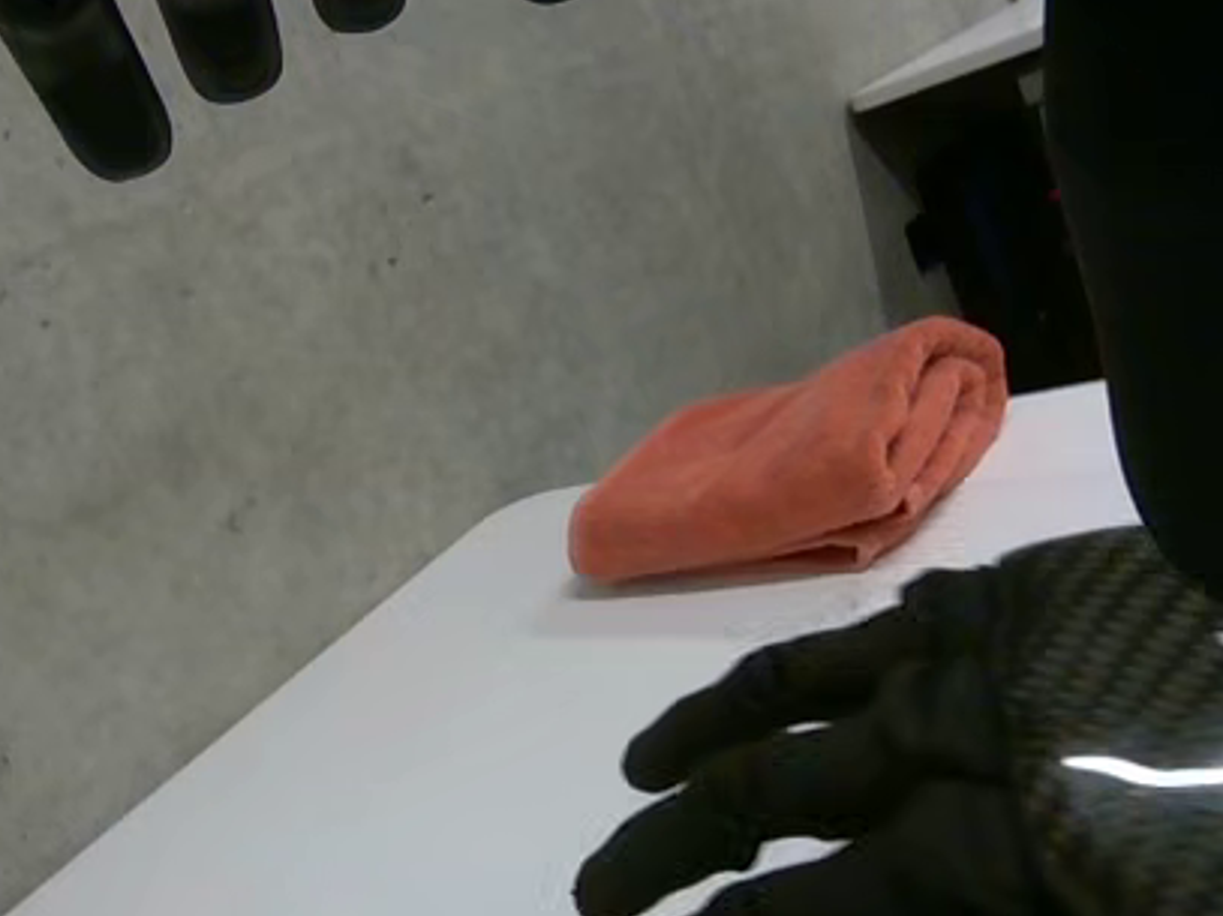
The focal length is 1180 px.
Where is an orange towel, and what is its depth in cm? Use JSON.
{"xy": [815, 473], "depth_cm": 56.0}
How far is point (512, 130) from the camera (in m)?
1.045
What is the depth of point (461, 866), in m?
0.460
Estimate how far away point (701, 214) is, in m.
1.293
